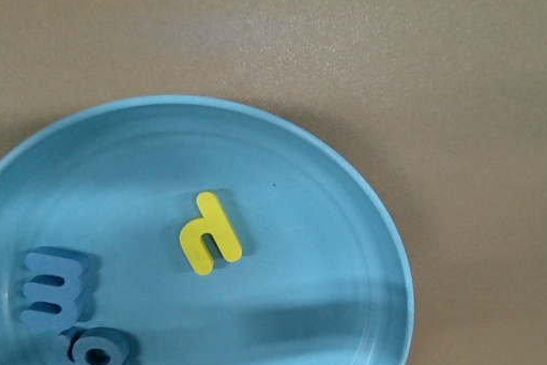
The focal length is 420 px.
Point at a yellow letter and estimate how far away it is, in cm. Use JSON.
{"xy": [210, 232], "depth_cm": 18.1}
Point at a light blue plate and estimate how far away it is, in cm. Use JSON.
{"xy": [305, 290], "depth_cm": 19.9}
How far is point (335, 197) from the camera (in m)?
0.182
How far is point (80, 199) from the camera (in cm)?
17.6
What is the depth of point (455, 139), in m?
0.188
